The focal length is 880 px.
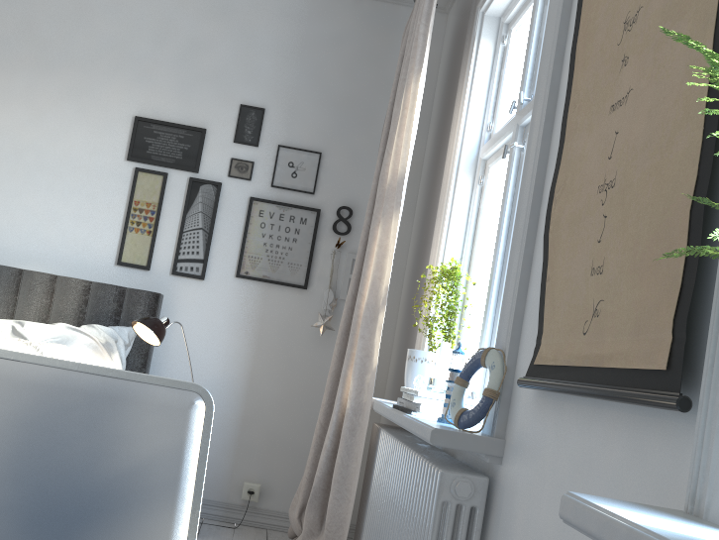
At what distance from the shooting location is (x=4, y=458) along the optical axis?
134 centimetres

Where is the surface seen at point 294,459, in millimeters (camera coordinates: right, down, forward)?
(-325, 946, 4360)

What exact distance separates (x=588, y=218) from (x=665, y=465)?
0.58 metres

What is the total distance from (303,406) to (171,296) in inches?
33.9

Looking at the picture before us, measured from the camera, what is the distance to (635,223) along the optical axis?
1533mm

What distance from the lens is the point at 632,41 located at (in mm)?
1708

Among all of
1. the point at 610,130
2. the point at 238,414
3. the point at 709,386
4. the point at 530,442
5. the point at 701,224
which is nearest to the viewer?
the point at 709,386

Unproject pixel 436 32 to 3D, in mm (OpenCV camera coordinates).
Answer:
(397, -1237, 4630)

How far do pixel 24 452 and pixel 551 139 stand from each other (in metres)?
1.52

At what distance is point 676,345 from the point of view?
1297mm

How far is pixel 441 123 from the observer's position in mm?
4203

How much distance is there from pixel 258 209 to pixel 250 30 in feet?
3.07

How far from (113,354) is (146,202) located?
838 millimetres

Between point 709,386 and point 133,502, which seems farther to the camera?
point 133,502

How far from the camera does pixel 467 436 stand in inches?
85.9

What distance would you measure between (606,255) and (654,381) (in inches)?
13.9

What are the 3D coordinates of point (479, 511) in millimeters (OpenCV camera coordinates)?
(298, 601, 2193)

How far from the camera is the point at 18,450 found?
1347mm

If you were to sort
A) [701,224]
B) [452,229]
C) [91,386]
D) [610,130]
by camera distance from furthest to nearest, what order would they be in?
[452,229]
[610,130]
[91,386]
[701,224]

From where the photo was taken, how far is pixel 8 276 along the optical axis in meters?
4.13

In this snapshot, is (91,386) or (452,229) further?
(452,229)

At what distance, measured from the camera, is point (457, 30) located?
424cm

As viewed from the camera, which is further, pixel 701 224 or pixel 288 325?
pixel 288 325
